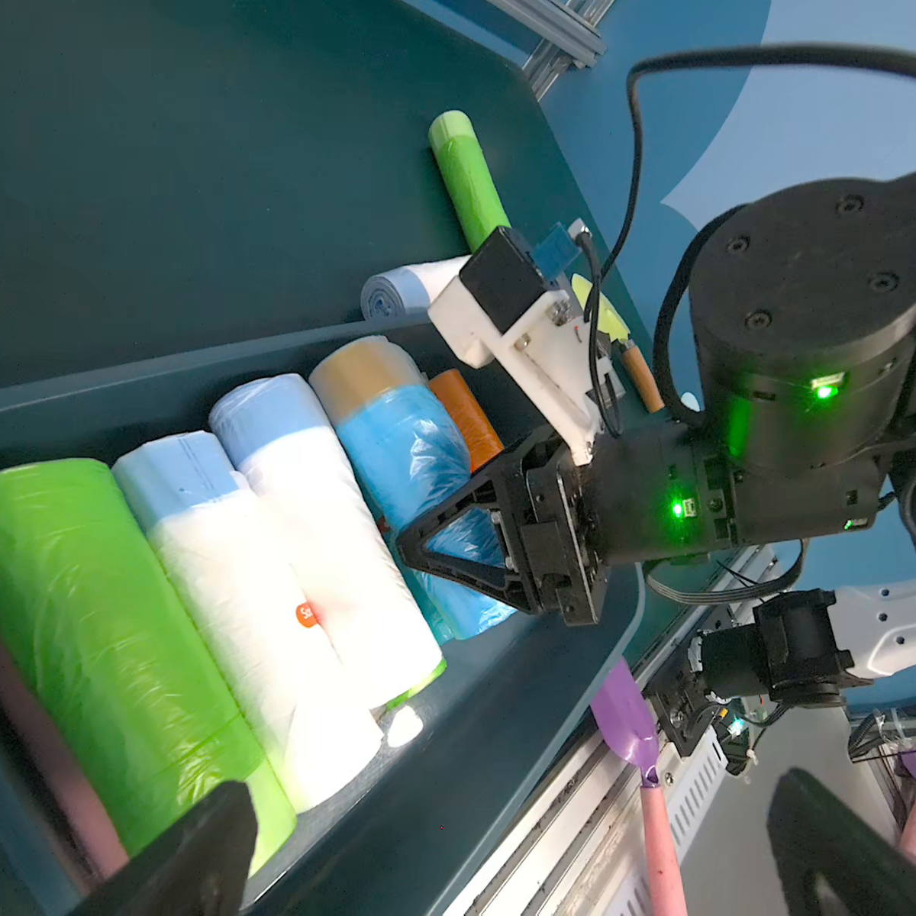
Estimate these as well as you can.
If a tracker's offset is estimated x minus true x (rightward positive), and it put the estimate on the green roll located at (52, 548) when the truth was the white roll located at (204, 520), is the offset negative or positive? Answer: Negative.
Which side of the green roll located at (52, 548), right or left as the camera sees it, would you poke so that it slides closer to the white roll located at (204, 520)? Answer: Left.
